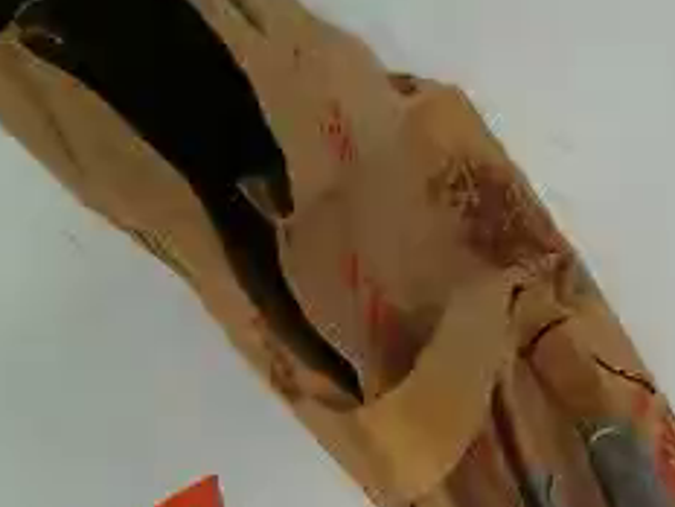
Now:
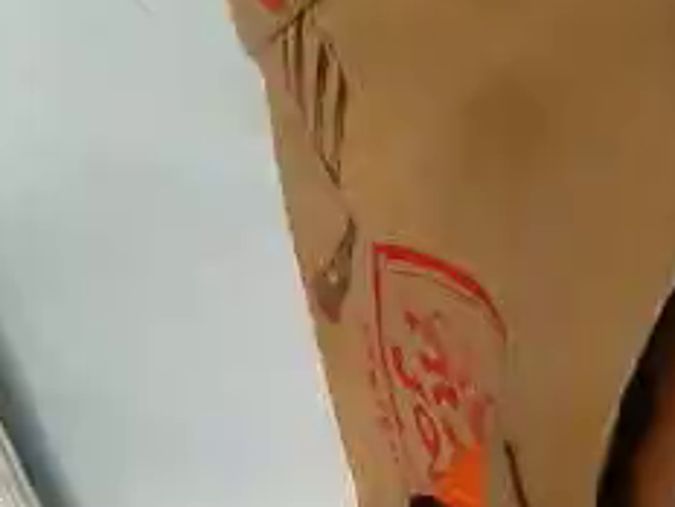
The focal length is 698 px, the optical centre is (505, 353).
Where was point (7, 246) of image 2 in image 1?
out of view
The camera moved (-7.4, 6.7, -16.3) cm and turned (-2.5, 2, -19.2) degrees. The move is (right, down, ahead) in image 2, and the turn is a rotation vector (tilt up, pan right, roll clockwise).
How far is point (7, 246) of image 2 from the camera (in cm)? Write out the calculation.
In image 1: out of view, so can't triangulate
Depth ≈ 57.1 cm
